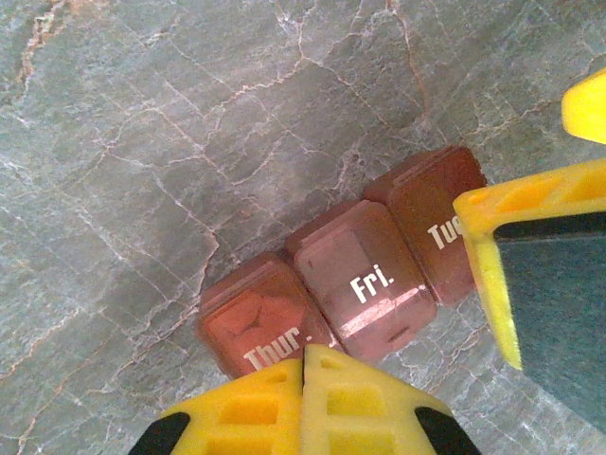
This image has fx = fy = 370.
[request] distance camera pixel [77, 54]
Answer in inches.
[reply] 3.7 in.
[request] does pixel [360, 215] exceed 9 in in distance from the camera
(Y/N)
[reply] N.
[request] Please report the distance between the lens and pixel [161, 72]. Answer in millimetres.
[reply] 99 mm.
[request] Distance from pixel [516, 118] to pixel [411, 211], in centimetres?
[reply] 6.5 cm.
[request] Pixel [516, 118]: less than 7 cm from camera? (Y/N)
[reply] N.
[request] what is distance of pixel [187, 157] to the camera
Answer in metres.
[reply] 0.103 m.
